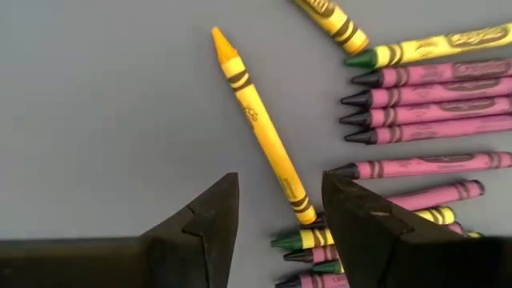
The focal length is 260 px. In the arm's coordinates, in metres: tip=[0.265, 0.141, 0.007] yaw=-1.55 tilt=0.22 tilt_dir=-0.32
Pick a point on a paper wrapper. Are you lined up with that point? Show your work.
Paper wrapper: at (261, 132)
Spot straight below the gripper: (279, 183)
Offset right in the picture ~ -0.009 m
Offset up in the picture ~ 0.023 m
Picture right, in the arm's axes = (cos(yaw), sin(yaw)) = (cos(-1.55), sin(-1.55)) = (0.021, -1.000)
Picture up, in the arm's axes = (-sin(yaw), cos(yaw)) = (1.000, 0.021)
Move = offset right * picture right + offset up * picture up = -0.009 * (0.021, -1.000) + 0.023 * (1.000, 0.021) = (0.023, 0.009) m
Goal = tip + move = (0.265, 0.141) + (0.023, 0.009) = (0.288, 0.150) m
Length of the move = sqrt(0.023**2 + 0.009**2) = 0.025 m
Lined up (within 0.02 m)? 0.025 >= 0.02, so no
